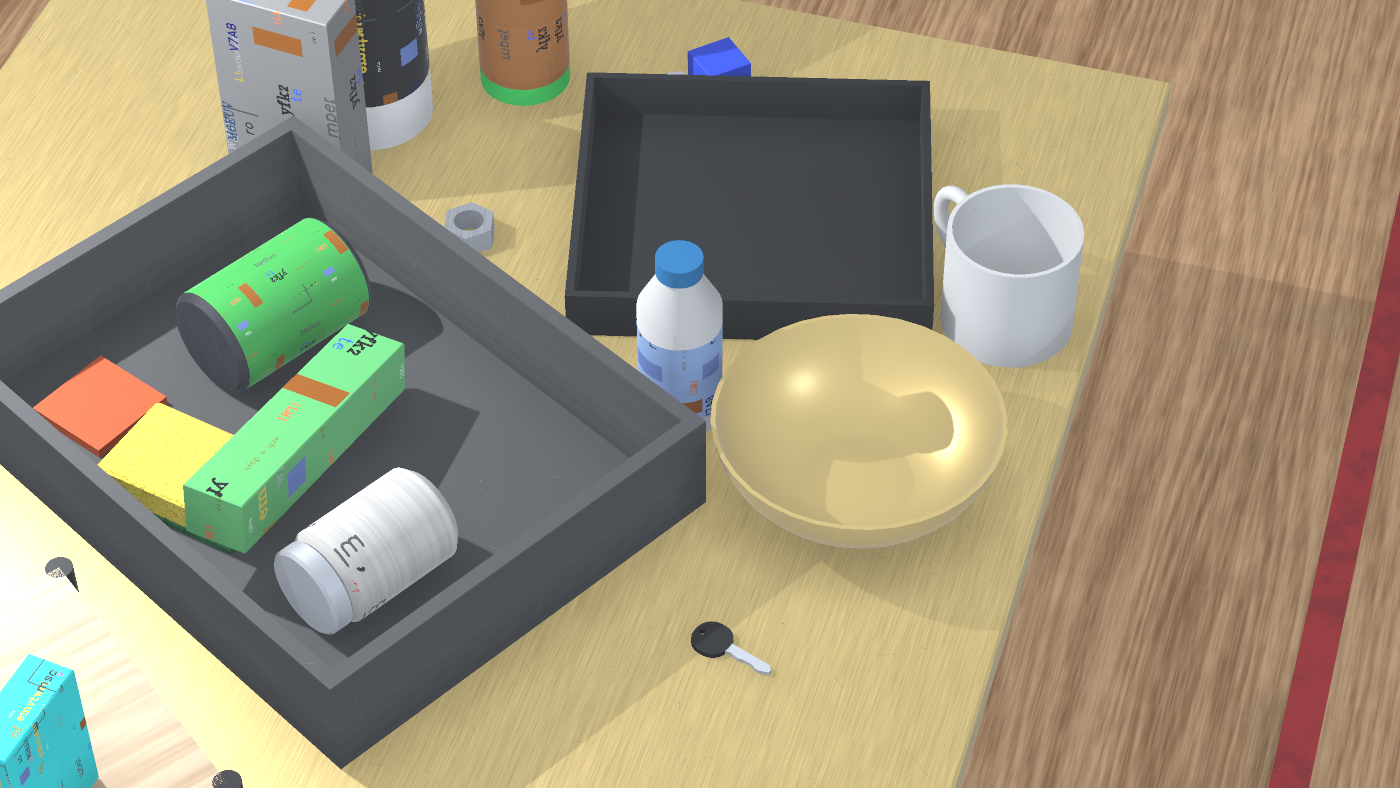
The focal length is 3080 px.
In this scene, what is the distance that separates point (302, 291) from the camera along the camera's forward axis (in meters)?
1.990

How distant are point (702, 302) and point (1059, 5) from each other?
1509mm

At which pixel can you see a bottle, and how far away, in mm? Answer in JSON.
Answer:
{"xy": [681, 328], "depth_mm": 1920}

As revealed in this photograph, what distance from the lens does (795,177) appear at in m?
2.159

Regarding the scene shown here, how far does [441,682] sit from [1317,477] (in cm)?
125.5

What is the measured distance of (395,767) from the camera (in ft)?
5.931

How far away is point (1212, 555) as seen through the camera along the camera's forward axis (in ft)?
9.153

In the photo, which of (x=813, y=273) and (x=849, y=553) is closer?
(x=849, y=553)

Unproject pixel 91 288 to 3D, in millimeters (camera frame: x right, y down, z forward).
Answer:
(-400, -69, 2025)

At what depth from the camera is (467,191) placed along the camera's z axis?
7.067 ft

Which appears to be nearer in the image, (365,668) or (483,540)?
(365,668)

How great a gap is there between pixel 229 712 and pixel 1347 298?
1.522m

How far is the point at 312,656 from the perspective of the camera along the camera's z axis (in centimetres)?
177.0

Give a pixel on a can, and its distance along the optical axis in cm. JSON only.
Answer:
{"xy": [273, 304], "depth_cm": 197.9}

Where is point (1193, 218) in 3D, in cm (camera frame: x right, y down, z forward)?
(49.6, -17.6, 310.0)

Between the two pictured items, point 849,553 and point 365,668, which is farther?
point 849,553

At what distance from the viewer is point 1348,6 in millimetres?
3332

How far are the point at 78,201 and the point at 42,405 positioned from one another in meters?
0.206

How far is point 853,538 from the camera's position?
1866 millimetres
